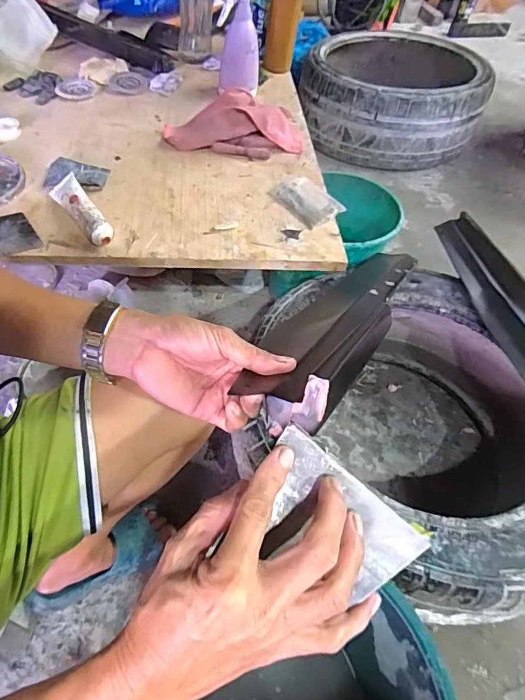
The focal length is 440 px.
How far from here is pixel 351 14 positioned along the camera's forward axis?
234.1cm

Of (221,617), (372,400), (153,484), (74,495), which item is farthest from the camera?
(372,400)

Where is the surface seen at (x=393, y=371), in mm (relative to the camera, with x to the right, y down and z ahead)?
(284, 51, 1063)

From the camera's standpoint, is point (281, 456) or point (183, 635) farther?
point (281, 456)

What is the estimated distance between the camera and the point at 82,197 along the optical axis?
65.8 cm

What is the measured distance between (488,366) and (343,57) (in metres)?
1.48

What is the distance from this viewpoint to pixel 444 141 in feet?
5.05

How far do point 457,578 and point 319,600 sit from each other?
0.42 meters

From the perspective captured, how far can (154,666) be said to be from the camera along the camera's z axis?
23.0 centimetres

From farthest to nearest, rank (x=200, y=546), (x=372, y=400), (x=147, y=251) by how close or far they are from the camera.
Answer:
(x=372, y=400) → (x=147, y=251) → (x=200, y=546)

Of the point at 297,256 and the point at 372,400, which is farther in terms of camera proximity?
the point at 372,400

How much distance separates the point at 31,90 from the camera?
2.960ft

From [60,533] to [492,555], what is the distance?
20.88 inches

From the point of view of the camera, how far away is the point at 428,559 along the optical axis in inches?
22.98

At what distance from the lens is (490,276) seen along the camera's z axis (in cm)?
92.7

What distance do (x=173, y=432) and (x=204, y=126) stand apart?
591 mm

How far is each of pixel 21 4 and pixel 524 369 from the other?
128.0 cm

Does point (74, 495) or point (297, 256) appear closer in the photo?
point (74, 495)

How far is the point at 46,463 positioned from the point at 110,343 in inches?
9.05

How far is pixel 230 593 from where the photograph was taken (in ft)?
0.73

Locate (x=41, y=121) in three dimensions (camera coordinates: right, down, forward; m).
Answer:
(-0.445, -0.454, 0.834)

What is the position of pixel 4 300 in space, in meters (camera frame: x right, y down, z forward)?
(-0.217, -0.041, 0.344)

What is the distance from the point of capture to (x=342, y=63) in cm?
187.4
